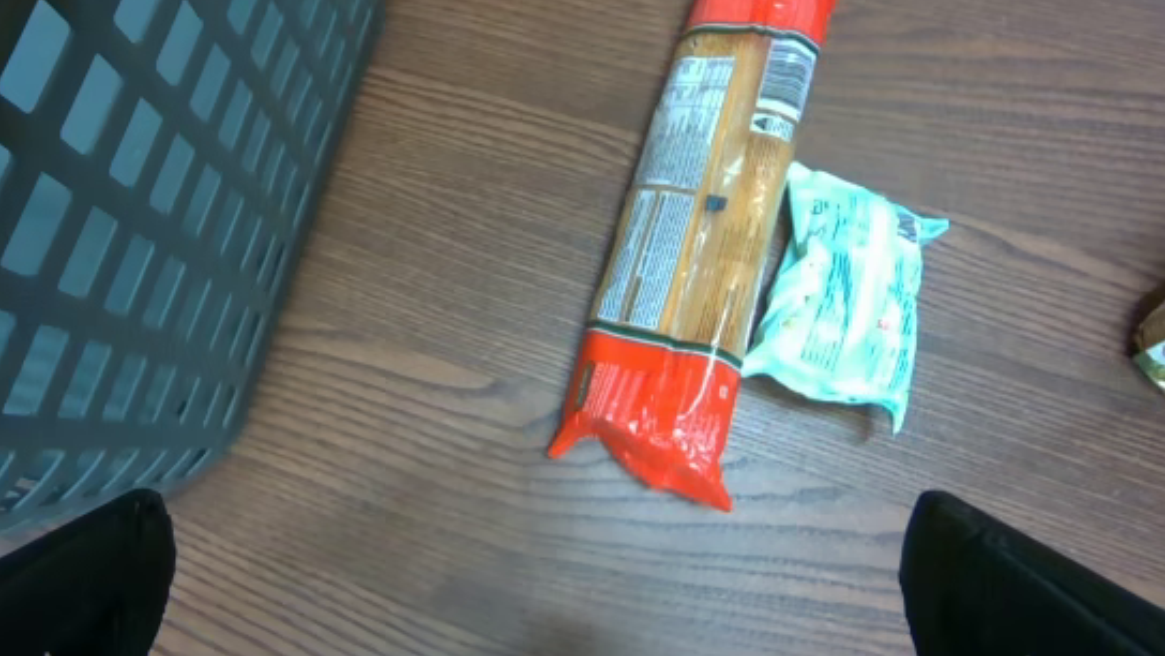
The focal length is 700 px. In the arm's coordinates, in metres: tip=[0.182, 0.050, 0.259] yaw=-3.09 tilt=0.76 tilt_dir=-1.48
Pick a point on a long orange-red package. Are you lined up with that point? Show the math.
Long orange-red package: pixel (658, 369)
Spot straight below the gripper: (544, 507)
Gap right in the image ≈ 0.054 m
Gap up in the image ≈ 0.062 m
Image right, in the arm's axes = (cos(yaw), sin(yaw)) = (cos(-3.09), sin(-3.09)) = (-0.999, -0.052)
Image up, in the arm's axes = (-sin(yaw), cos(yaw)) = (0.052, -0.999)
Move = gap right × image right + gap up × image up = 0.054 × (-0.999, -0.052) + 0.062 × (0.052, -0.999) = (-0.051, -0.065) m
Goal = tip + move = (0.182, 0.050) + (-0.051, -0.065) = (0.131, -0.015) m
Distance to move = √((-0.051)² + (-0.065)²) = 0.083 m
Lined up (within 0.02 m)? 0.083 ≥ 0.02, so no
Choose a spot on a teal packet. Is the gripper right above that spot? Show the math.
Teal packet: pixel (834, 346)
Spot straight below the gripper: (544, 507)
Gap right in the image ≈ 0.140 m
Gap up in the image ≈ 0.075 m
Image right, in the arm's axes = (cos(yaw), sin(yaw)) = (cos(-3.09), sin(-3.09)) = (-0.999, -0.052)
Image up, in the arm's axes = (-sin(yaw), cos(yaw)) = (0.052, -0.999)
Move = gap right × image right + gap up × image up = 0.140 × (-0.999, -0.052) + 0.075 × (0.052, -0.999) = (-0.136, -0.082) m
Goal = tip + move = (0.182, 0.050) + (-0.136, -0.082) = (0.046, -0.032) m
Distance to move = √((-0.136)² + (-0.082)²) = 0.159 m
Lined up (within 0.02 m)? 0.159 ≥ 0.02, so no
